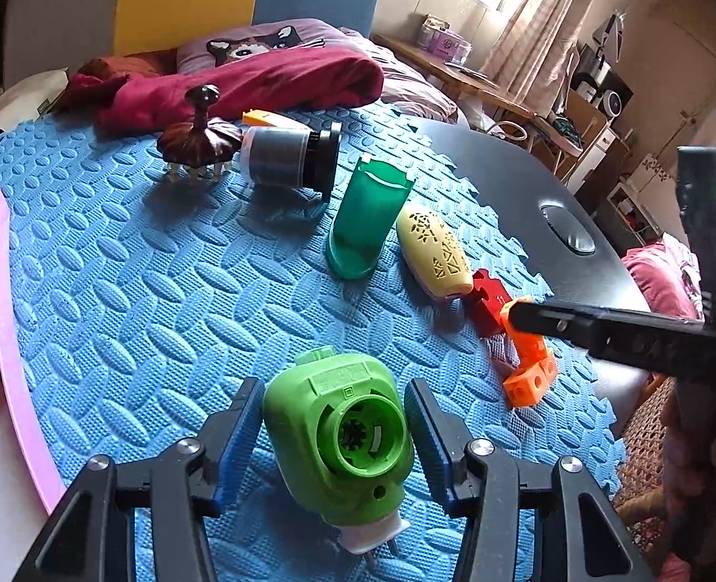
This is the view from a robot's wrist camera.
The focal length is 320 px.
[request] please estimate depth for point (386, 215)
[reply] 0.181 m.
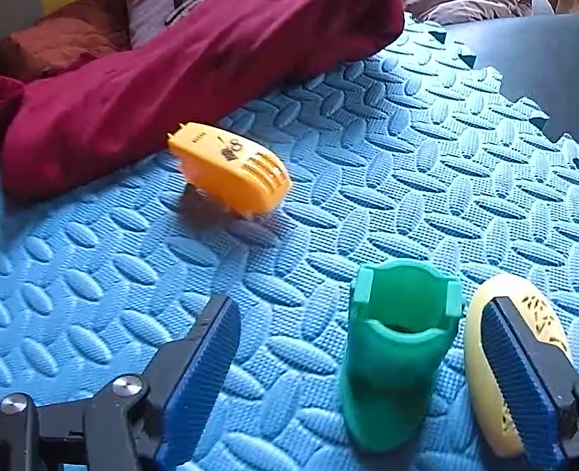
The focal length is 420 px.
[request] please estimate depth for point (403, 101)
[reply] 0.268 m.
